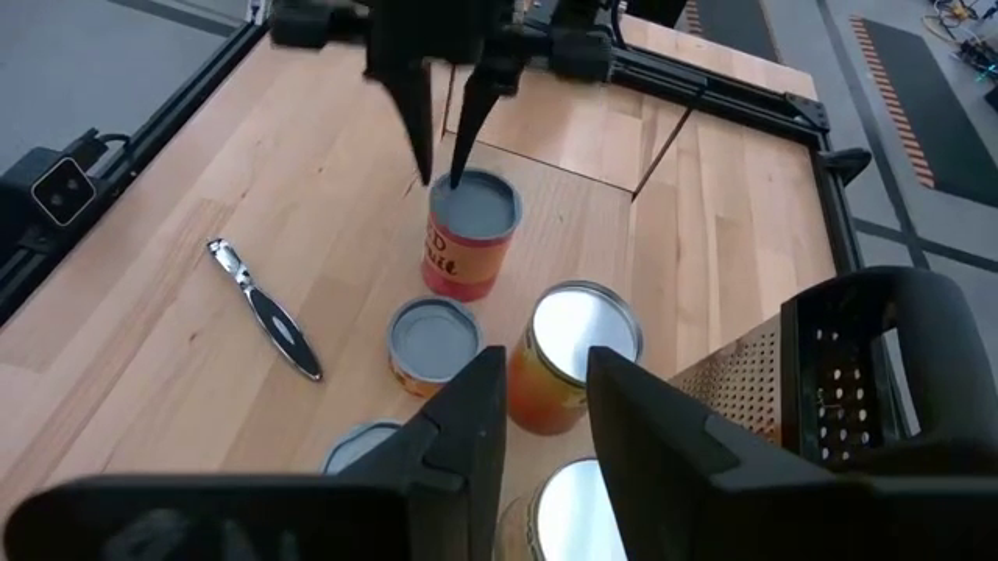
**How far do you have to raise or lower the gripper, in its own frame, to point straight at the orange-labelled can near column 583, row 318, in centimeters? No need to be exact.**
It's 7 centimeters down.

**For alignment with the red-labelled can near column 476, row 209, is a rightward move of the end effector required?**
no

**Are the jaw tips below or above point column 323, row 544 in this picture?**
The jaw tips appear above point column 323, row 544 in the picture.

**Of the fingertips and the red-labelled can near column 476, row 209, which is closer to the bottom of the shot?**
The fingertips are closer to the bottom edge than the red-labelled can near column 476, row 209.

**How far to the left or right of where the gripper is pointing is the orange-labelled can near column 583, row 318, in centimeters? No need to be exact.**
Estimate: 4 centimeters right.

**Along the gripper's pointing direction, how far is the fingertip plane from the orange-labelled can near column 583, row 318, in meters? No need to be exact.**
0.18 meters or so.

